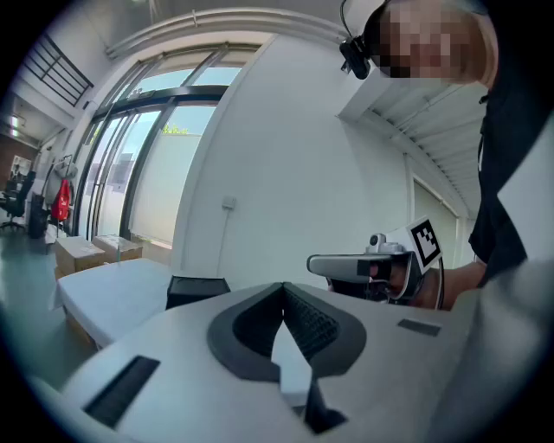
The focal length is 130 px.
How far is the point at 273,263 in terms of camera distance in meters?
0.944

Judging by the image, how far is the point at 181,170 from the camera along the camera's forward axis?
1.185 metres

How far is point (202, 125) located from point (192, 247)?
143.7cm

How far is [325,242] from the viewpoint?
101.1 centimetres

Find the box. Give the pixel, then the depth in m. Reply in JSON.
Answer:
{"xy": [196, 289], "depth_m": 0.445}

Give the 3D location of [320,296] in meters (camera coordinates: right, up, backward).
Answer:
(0.030, -0.054, -0.084)

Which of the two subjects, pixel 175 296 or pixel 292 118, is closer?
pixel 175 296

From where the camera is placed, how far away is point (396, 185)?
1.179 metres

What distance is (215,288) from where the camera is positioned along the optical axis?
19.44 inches

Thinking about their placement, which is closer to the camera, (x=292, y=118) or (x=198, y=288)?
(x=198, y=288)

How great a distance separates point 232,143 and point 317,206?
33.90 inches

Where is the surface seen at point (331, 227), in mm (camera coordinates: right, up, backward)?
(433, -59, -1025)

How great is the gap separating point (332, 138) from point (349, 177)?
0.411 meters

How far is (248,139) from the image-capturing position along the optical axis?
0.962 metres

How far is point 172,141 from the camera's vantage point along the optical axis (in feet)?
3.871

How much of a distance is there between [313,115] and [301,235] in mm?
1173

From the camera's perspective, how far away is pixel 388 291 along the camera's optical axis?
145mm

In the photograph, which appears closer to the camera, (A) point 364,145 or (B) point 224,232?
(B) point 224,232
